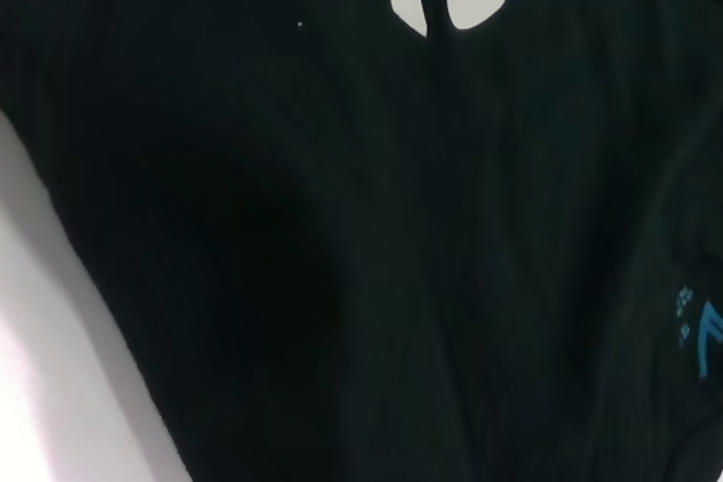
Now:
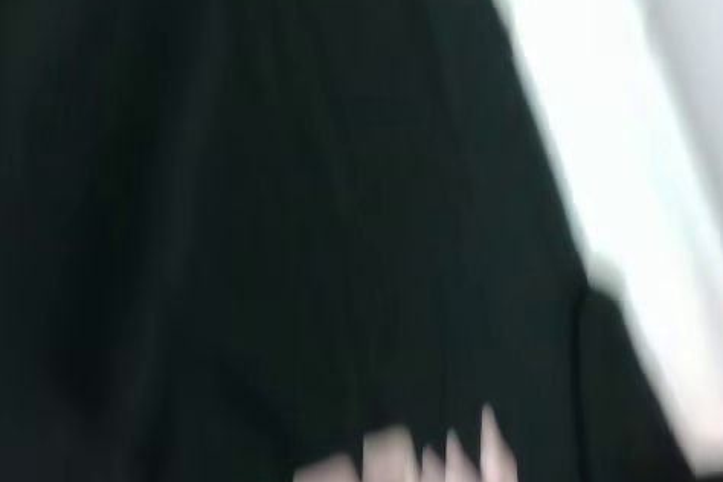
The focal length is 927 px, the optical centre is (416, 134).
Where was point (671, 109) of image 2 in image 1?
out of view
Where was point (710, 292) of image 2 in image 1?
out of view
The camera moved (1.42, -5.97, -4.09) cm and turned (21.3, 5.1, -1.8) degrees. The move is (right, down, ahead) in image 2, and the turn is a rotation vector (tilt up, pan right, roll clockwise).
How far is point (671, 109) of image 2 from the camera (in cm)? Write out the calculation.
In image 1: out of view, so can't triangulate
Depth by eye ≈ 84.2 cm
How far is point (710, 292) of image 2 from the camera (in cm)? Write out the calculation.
In image 1: out of view, so can't triangulate
Depth by eye ≈ 74.5 cm
